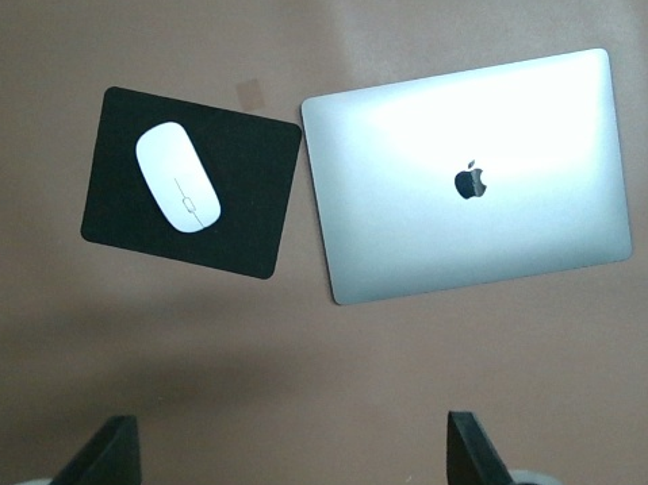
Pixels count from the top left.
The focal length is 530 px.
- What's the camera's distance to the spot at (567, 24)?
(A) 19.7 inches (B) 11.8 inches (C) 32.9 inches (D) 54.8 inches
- A
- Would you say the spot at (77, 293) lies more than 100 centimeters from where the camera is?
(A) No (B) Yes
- A
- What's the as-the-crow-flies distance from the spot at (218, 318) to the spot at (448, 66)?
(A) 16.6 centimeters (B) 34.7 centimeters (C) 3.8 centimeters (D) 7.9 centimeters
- B
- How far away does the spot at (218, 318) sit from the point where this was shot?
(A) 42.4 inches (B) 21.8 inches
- B
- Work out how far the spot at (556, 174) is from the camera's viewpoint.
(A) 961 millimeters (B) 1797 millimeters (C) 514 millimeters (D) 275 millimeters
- C
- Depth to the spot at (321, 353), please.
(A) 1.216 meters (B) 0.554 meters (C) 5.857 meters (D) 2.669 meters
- B
